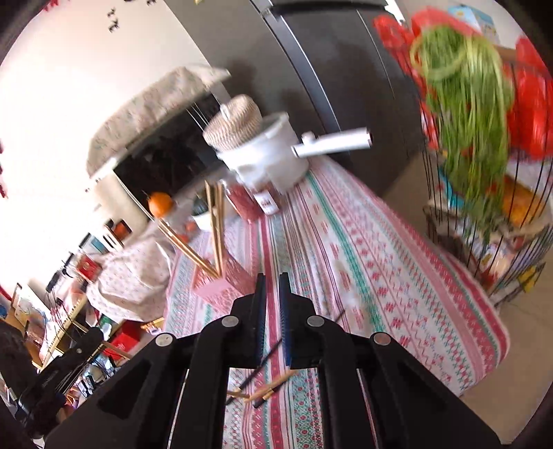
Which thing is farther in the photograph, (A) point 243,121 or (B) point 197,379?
(A) point 243,121

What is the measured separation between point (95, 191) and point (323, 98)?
85.5 centimetres

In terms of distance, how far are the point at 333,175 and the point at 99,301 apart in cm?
101.4

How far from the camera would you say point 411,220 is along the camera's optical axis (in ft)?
2.216

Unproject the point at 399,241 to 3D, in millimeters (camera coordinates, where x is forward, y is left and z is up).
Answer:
(308, -209, -22)

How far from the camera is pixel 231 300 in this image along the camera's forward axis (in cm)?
35.2

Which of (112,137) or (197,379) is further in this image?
(112,137)

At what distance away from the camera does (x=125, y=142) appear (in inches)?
20.65

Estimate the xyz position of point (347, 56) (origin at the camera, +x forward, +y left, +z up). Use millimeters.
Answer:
(494, -244, 564)

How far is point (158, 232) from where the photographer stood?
2.391 feet

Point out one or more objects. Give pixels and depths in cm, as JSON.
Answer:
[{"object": "pink holder", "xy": [221, 287], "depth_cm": 32.7}]

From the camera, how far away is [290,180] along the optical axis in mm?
576

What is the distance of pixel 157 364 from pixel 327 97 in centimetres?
65.6

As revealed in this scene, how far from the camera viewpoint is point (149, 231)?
2.402 feet

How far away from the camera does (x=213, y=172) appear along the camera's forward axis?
0.758 metres

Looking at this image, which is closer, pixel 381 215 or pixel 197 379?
pixel 197 379

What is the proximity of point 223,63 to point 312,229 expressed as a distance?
0.841 meters

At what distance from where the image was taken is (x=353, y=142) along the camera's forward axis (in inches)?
17.34
